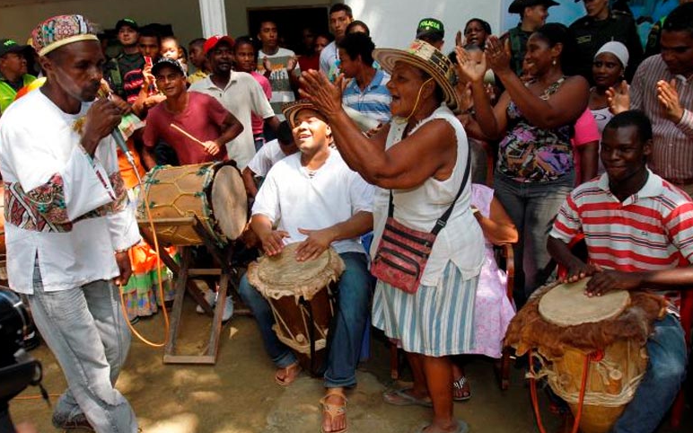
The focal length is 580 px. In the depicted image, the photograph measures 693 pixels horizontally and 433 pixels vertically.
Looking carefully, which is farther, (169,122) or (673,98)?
(169,122)

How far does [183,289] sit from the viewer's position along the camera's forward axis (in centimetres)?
446

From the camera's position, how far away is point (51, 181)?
2.48m

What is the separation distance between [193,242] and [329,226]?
105cm

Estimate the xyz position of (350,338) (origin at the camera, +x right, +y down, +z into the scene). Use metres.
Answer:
(0.02, 0.73, 3.50)

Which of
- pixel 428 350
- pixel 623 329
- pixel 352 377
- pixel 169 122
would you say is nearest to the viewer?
pixel 623 329

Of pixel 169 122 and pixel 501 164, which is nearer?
pixel 501 164

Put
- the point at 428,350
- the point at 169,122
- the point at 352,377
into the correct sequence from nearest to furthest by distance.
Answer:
the point at 428,350, the point at 352,377, the point at 169,122

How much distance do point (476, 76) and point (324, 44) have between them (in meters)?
4.66

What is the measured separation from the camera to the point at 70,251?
2.78 meters

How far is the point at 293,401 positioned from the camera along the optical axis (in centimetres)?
364

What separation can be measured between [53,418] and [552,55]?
12.3 feet

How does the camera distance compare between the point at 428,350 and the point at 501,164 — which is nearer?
the point at 428,350

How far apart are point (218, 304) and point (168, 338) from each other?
1.41 ft

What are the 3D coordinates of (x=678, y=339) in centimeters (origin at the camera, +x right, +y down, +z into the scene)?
(149, 55, 263)

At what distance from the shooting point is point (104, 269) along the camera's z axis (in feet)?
9.68

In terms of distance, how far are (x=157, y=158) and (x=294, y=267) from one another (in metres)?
2.28

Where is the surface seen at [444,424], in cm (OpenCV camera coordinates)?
(53, 112, 315)

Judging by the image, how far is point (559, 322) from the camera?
252 centimetres

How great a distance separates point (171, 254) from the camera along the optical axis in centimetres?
513

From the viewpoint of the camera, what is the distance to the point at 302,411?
353cm

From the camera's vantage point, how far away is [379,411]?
3.48 metres

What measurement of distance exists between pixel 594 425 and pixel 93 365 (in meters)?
2.46
